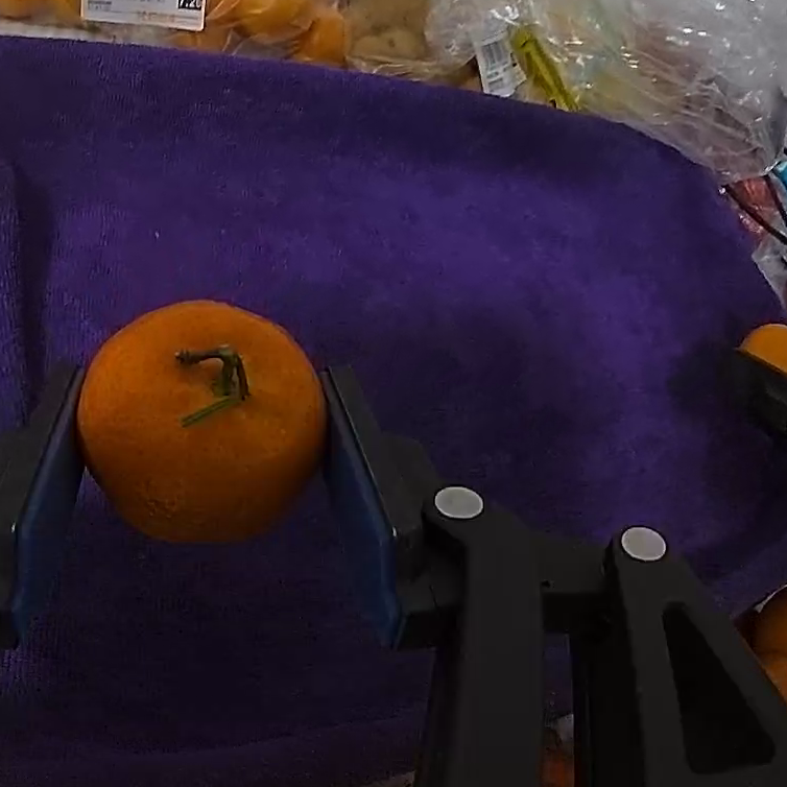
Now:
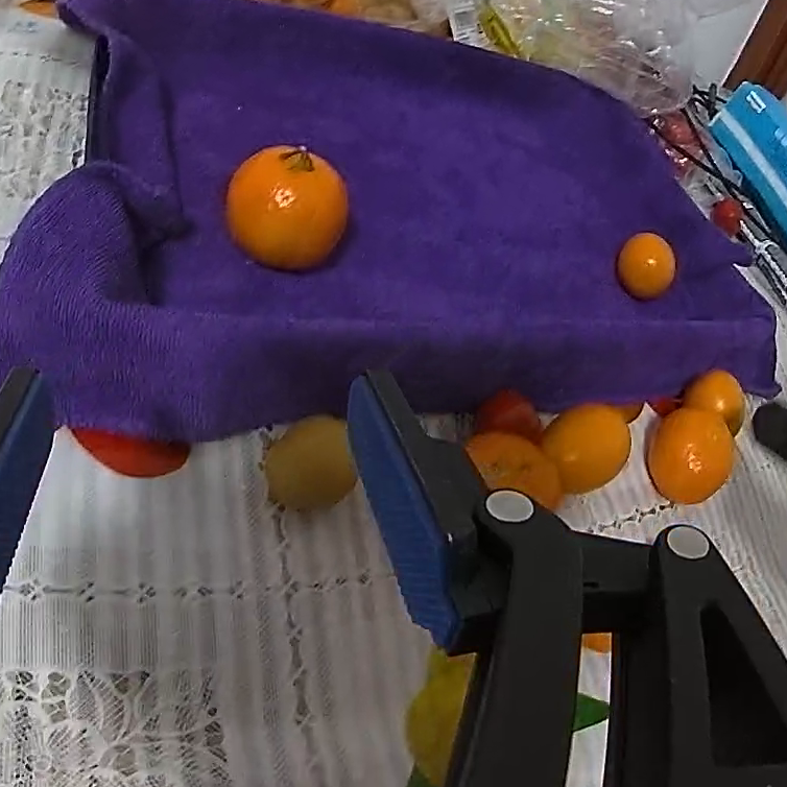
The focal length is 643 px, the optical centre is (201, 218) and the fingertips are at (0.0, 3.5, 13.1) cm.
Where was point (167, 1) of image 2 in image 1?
[51, 64]
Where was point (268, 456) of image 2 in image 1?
out of view
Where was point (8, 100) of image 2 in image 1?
out of view
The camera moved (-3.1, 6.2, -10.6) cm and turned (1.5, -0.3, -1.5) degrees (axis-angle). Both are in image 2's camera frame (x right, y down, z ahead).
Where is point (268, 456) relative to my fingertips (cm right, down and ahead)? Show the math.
In image 1: out of view, so can't triangulate
Depth by eye ≈ 17.2 cm
Right of the camera ≈ 1.9 cm
Down from the camera ≈ 6.7 cm
Offset = (right, down, depth) − fingertips = (1.9, 6.7, 17.2) − (0.0, 3.5, 13.1) = (1.9, 3.2, 4.1) cm
Between the fingers? no
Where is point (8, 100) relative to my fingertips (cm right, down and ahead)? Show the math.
In image 1: out of view, so can't triangulate
Depth by eye ≈ 27.6 cm
Right of the camera ≈ -8.6 cm
Down from the camera ≈ -5.3 cm
Offset = (right, down, depth) − fingertips = (-8.6, -5.3, 27.6) − (0.0, 3.5, 13.1) = (-8.6, -8.8, 14.5) cm
Between the fingers? no
